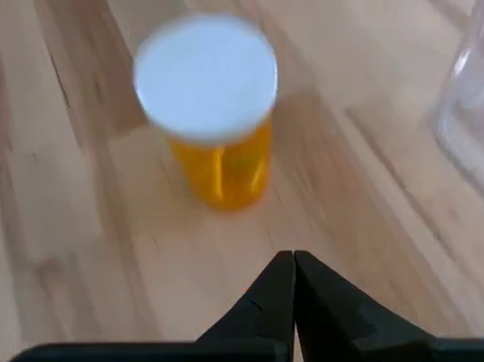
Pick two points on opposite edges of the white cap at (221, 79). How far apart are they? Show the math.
Real size ≈ 4.2 cm
Endpoints: (134, 79), (277, 79)
Apparent size = 277 - 134 = 143 px
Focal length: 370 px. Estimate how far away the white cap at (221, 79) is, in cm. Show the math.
Depth = focal length * real size / apparent size = 370 * 4.2 / 143 = 10.9 cm
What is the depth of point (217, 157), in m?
0.12
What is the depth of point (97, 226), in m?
0.16
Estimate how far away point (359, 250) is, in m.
0.15
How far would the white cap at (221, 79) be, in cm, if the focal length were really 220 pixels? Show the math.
Depth = focal length * real size / apparent size = 220 * 4.2 / 143 = 6.5 cm
